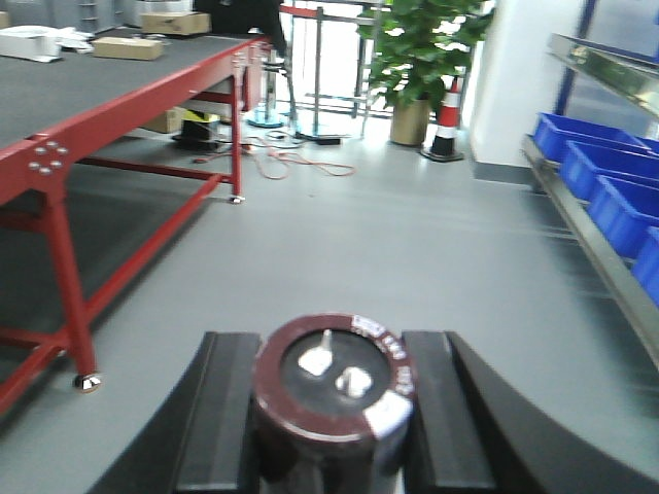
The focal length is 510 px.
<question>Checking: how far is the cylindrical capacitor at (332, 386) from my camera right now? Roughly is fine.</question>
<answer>9cm.</answer>
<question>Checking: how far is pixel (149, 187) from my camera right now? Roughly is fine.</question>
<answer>271cm.</answer>
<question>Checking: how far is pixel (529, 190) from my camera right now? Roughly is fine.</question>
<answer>293cm.</answer>
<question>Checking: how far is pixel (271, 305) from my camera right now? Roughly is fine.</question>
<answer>189cm.</answer>
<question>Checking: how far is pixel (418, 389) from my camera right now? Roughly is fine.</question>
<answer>10cm.</answer>
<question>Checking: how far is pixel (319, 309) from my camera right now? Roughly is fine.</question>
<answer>188cm.</answer>
